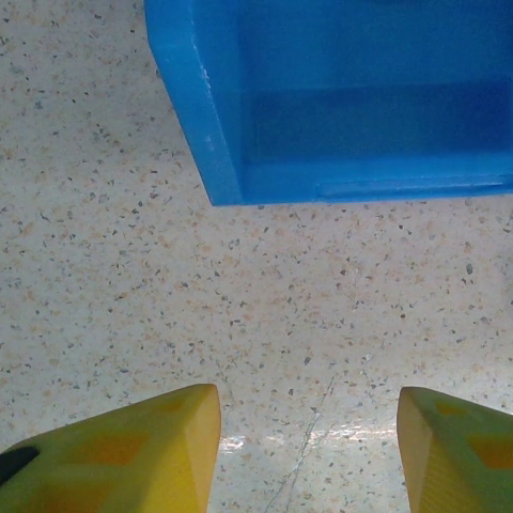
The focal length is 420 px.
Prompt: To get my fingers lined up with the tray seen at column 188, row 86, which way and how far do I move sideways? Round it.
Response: Probably 3 centimeters left.

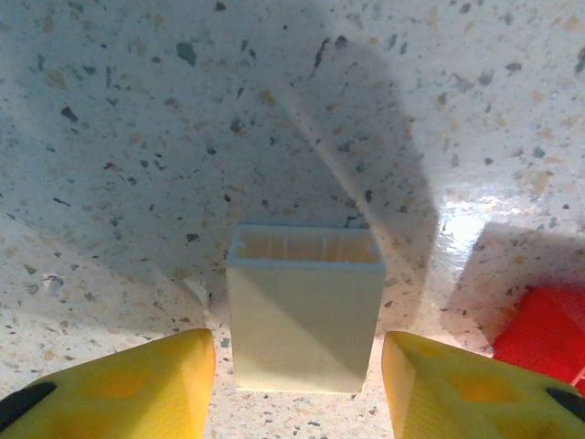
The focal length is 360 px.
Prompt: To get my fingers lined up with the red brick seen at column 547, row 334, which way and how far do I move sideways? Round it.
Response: Probably 6 centimeters right.

